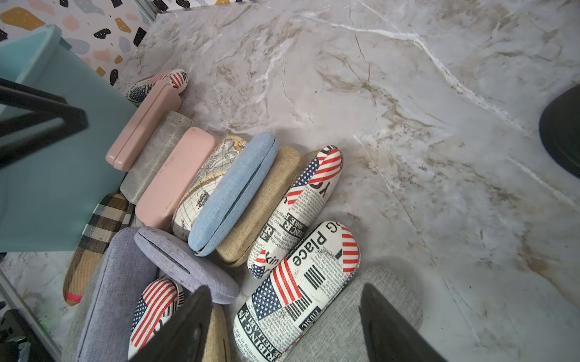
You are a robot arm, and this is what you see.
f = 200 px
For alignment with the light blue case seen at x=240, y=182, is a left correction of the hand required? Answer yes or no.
Yes
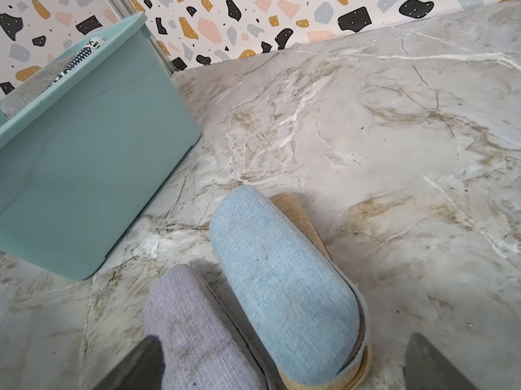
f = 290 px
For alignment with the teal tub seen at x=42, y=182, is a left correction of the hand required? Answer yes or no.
Yes
